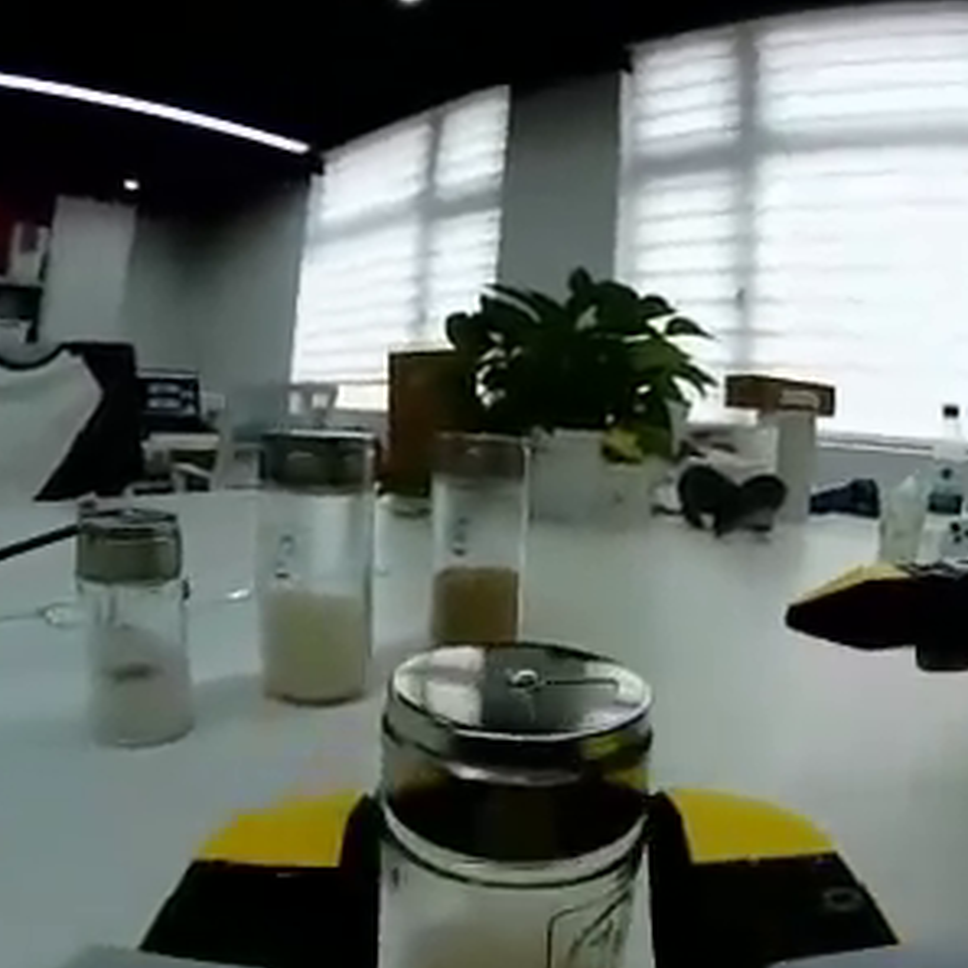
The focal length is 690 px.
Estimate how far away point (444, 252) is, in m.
3.36
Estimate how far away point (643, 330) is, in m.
0.97
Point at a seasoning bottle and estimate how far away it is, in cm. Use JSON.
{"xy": [314, 470], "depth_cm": 28.3}
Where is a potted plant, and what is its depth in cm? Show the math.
Location: (588, 373)
Edges: (567, 291), (613, 508)
Size in pixels = √((613 - 567)² + (508 - 291)²) = 222 px
Physical size ≈ 33.0 cm
Distance = focal length · physical size / size in pixels = 690 · 33.0 / 222 = 102.6 cm
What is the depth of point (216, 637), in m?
0.37
